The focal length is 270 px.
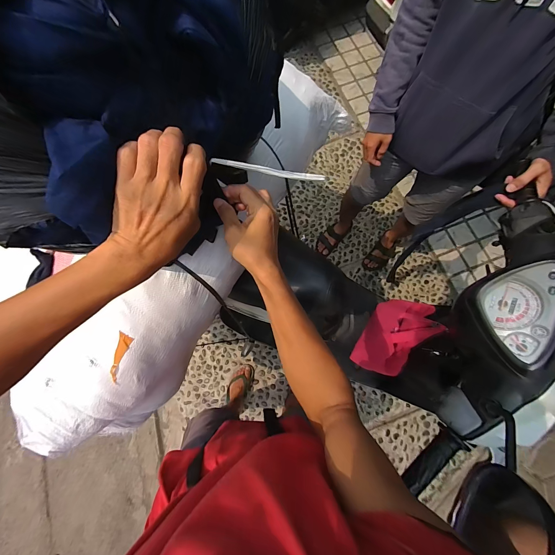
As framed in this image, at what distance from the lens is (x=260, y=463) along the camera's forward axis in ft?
1.030

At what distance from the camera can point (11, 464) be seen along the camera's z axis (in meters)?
1.631

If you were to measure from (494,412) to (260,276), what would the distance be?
0.371 m

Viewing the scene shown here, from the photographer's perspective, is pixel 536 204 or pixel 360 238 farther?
pixel 360 238

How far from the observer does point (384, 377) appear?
3.411 ft

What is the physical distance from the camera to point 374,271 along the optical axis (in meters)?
1.543

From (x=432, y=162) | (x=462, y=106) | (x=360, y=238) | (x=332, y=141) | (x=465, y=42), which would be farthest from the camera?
(x=332, y=141)

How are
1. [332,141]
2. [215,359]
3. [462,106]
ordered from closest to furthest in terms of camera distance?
1. [462,106]
2. [215,359]
3. [332,141]

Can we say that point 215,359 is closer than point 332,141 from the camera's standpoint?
Yes

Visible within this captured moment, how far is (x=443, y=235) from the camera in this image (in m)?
1.596

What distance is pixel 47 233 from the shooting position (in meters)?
0.262

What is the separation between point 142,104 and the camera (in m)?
0.244

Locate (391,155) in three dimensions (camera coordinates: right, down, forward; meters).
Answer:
(0.355, -0.383, 0.852)

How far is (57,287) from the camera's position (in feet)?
0.797

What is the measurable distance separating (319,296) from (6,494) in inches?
87.99

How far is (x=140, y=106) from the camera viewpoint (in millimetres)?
243

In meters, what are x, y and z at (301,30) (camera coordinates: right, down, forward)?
(0.165, -1.693, 1.869)

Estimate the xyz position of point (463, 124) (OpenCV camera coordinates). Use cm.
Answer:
(43.7, -36.1, 64.1)

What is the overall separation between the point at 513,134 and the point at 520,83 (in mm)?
123

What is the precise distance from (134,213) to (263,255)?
156 mm

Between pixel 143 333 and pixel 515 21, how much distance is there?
870mm

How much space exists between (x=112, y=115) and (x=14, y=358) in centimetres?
22.0

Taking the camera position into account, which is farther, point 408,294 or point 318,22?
point 318,22
